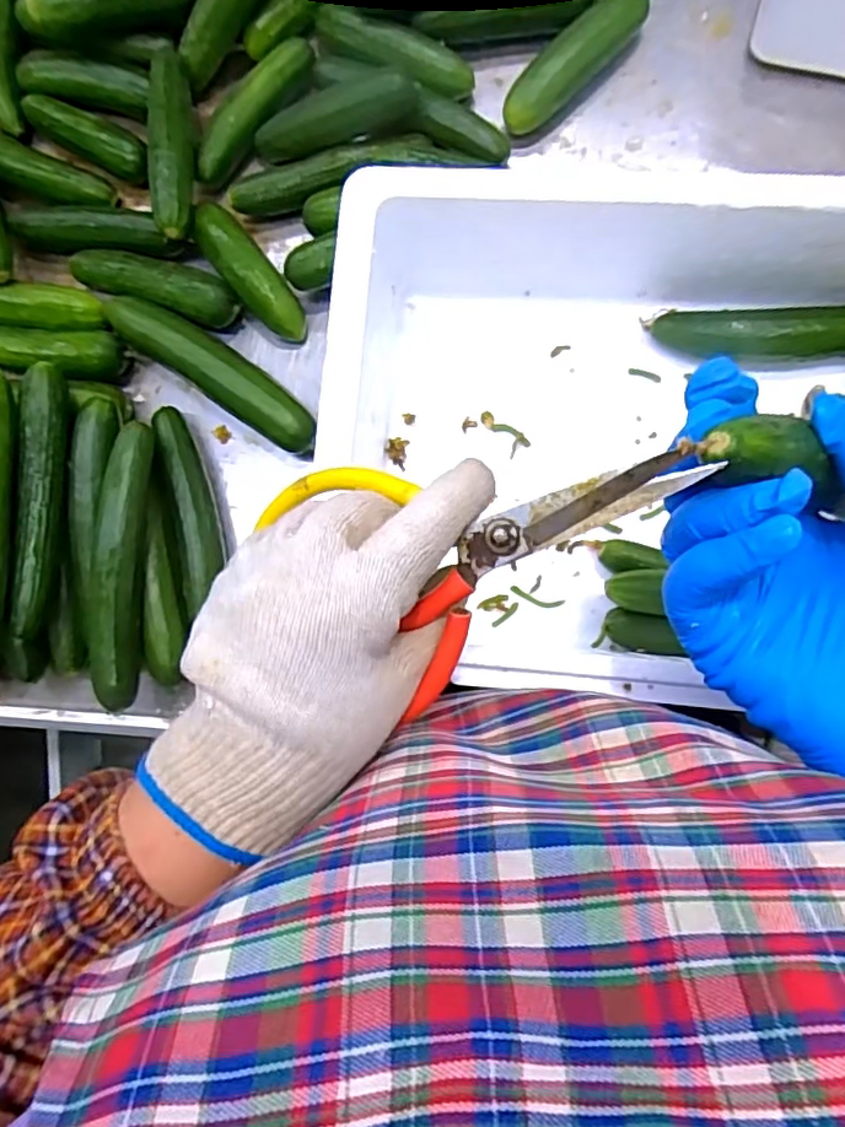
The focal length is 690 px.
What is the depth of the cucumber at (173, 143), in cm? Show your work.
Edges: (171, 48), (171, 240)
True size ≈ 13.2 cm
Size in the image = 240 - 48 = 192 px
Depth = focal length × true size / size in the image = 690 × 13.2 / 192 = 47.4 cm
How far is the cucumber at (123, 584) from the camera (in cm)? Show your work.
Edges: (127, 423), (109, 712)
True size ≈ 19.0 cm
Size in the image = √((127 - 109)² + (712 - 423)²) = 290 px
Depth = focal length × true size / size in the image = 690 × 19.0 / 290 = 45.2 cm
